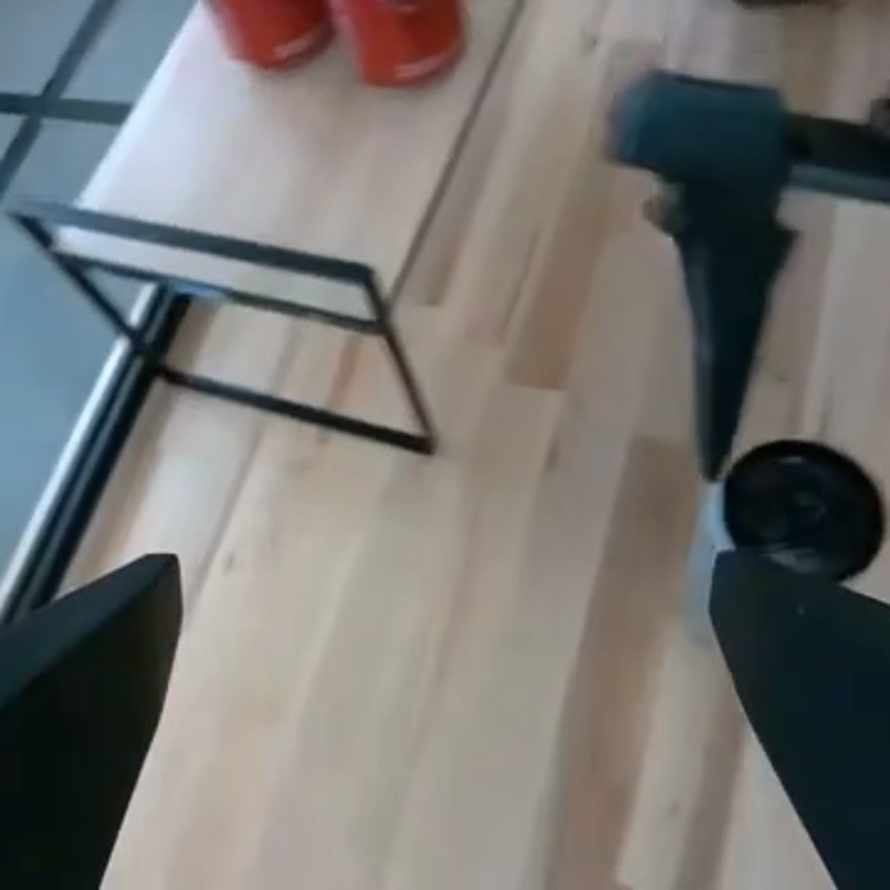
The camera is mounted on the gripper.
Operator: The red can located at (416, 60): does the gripper go up or down in its camera picture to point straight at it?
Robot: up
Operator: In the direction the gripper is pointing, how far off is the red can located at (416, 60)?
Robot: approximately 0.339 m
